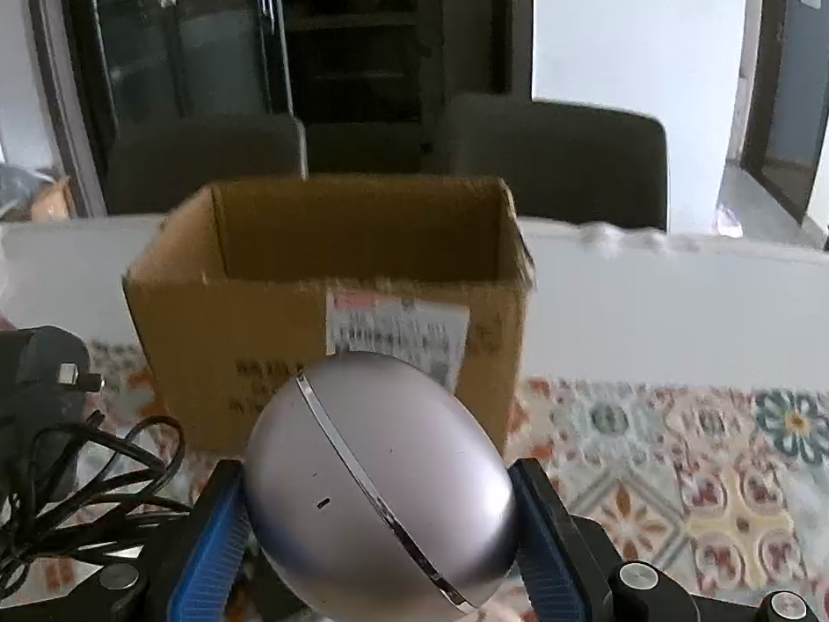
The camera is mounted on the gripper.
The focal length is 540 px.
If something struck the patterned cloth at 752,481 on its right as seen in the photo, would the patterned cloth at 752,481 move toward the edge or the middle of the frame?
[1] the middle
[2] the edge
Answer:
1
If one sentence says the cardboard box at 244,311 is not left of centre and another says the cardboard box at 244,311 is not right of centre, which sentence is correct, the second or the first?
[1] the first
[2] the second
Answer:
2
